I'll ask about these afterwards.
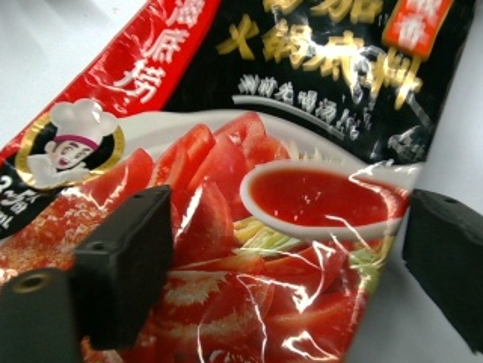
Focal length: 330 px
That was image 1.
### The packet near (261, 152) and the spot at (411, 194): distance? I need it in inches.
2.0 in.

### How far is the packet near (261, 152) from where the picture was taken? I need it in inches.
4.5 in.

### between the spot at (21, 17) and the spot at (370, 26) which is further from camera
The spot at (21, 17).

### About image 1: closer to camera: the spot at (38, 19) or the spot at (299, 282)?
The spot at (299, 282).

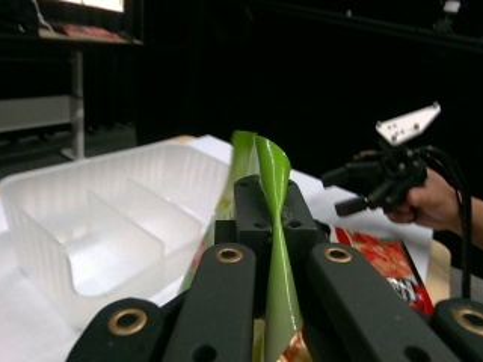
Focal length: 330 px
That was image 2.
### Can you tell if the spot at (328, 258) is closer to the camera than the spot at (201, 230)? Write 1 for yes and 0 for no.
1

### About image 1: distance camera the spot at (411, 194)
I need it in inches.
3.8 in.

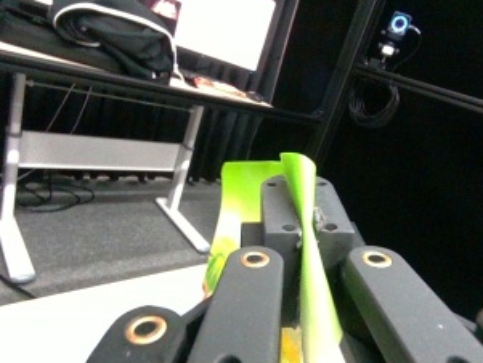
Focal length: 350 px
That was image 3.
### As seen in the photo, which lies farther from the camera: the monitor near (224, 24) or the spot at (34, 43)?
The monitor near (224, 24).

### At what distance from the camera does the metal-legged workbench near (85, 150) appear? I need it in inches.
60.9 in.

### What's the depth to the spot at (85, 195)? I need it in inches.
72.0 in.

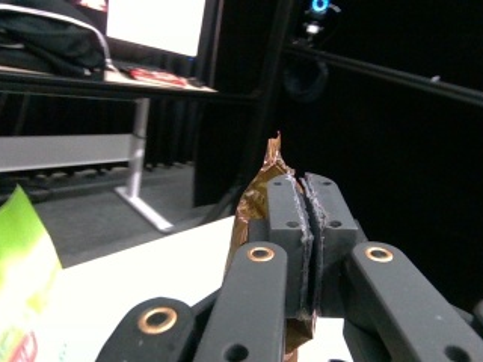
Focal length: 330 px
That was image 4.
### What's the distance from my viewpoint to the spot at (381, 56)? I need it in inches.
49.4 in.

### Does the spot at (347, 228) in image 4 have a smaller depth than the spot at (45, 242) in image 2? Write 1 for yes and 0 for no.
1

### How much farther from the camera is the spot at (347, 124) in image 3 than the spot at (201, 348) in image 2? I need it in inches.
58.8 in.

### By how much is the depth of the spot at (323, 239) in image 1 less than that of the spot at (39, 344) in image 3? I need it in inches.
7.6 in.

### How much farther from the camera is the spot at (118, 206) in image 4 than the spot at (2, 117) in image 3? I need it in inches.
11.1 in.

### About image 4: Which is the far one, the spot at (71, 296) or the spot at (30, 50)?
The spot at (30, 50).

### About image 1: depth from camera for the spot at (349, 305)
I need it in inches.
3.4 in.

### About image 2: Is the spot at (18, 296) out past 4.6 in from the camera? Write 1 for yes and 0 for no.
1

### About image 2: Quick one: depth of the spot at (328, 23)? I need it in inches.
51.2 in.

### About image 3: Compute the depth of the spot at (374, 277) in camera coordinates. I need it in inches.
2.6 in.

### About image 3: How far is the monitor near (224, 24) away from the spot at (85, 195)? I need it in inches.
42.7 in.

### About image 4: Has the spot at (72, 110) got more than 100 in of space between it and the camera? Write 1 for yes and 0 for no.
0

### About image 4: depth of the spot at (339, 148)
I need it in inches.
56.3 in.

